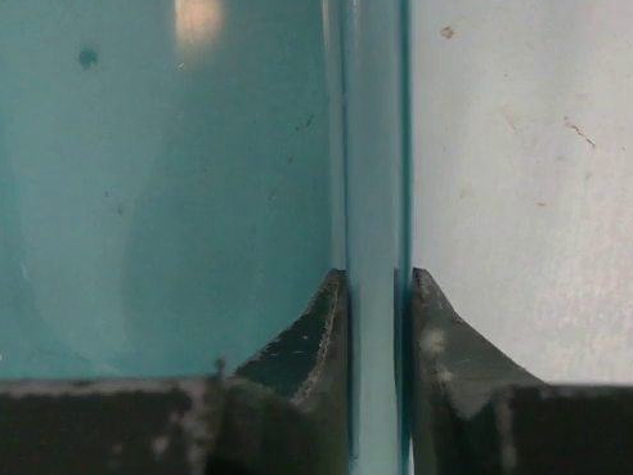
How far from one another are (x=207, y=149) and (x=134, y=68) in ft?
0.132

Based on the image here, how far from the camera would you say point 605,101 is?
174 millimetres

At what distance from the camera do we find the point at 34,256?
0.780 feet

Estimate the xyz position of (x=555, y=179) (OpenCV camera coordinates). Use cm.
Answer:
(8.3, -2.0, 18.3)

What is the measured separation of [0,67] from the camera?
0.738 feet

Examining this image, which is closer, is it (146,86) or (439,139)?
(439,139)

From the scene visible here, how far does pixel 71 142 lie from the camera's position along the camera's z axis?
224mm

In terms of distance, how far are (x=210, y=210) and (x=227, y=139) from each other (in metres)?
0.028

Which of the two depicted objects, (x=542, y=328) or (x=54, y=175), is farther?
(x=54, y=175)

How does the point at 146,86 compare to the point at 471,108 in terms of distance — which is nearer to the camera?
the point at 471,108

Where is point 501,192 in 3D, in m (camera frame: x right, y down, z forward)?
(0.065, -0.016, 0.188)

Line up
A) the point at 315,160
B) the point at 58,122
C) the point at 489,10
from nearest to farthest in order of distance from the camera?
the point at 489,10, the point at 315,160, the point at 58,122

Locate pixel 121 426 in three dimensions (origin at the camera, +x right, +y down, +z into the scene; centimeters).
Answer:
(-1.2, 1.1, 3.5)

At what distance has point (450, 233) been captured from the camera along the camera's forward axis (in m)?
0.195

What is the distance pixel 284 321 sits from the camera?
0.217 m

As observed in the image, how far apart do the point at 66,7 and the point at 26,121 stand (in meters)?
0.047

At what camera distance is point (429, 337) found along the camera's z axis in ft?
0.315

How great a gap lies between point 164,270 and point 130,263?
1.4cm

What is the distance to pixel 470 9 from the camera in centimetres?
18.0

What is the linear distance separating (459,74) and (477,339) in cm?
11.9

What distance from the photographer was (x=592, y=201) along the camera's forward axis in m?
0.181

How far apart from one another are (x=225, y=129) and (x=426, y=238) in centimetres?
8.4

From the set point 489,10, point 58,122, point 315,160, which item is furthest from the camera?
point 58,122
